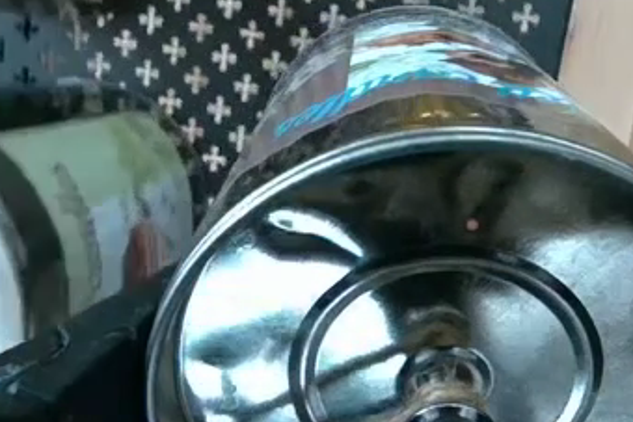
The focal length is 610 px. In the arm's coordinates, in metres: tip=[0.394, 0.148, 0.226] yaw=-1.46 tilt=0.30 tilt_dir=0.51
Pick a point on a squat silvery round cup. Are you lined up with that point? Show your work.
Squat silvery round cup: pixel (455, 313)
Going straight down, the gripper lands at: (430, 296)
Gap right in the picture: about 0.004 m
Gap up in the picture: about 0.008 m, ignoring height (the point only appears below the landing spot because of the viewpoint)
Picture right, in the arm's axes = (cos(yaw), sin(yaw)) = (cos(-1.46), sin(-1.46)) = (0.111, -0.994)
Picture up, in the arm's axes = (-sin(yaw), cos(yaw)) = (0.994, 0.111)
Move = gap right * picture right + gap up * picture up = 0.004 * (0.111, -0.994) + 0.008 * (0.994, 0.111) = (0.008, -0.003) m
Target = tip + move = (0.394, 0.148) + (0.008, -0.003) = (0.402, 0.145) m
Length of the move = sqrt(0.008^2 + (-0.003)^2) = 0.009 m
Lined up (within 0.02 m)? 0.009 < 0.02, so yes
